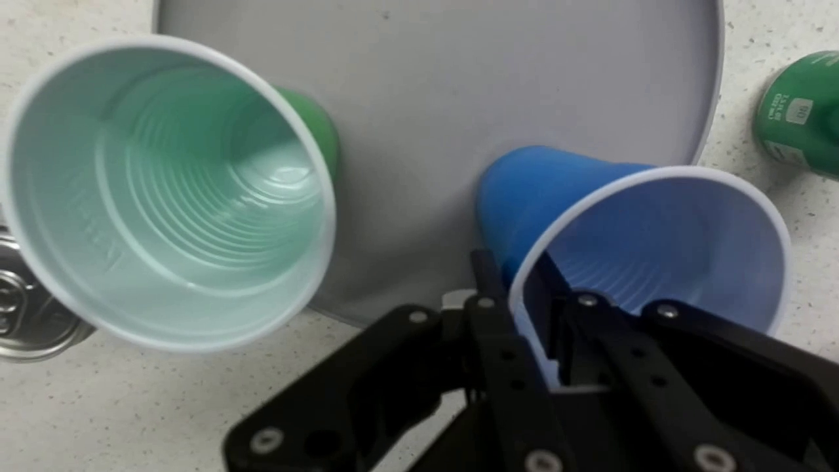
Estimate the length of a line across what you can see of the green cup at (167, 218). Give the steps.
True size ≈ 8.6 cm
Opposite edges: (158, 347), (181, 39)
Apparent size = √((181 - 158)² + (347 - 39)²) = 309 px
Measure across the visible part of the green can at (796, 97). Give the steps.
True size ≈ 4.8 cm
Opposite edges: (796, 61), (796, 165)
Apparent size = 165 - 61 = 104 px
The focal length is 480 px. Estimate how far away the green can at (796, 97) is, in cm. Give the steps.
Depth = focal length × true size / apparent size = 480 × 4.8 / 104 = 22.2 cm
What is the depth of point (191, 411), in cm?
29.9
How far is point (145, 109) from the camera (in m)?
0.153
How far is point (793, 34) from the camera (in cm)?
23.1
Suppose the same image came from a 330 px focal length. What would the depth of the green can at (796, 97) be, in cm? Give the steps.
Depth = focal length × true size / apparent size = 330 × 4.8 / 104 = 15.2 cm
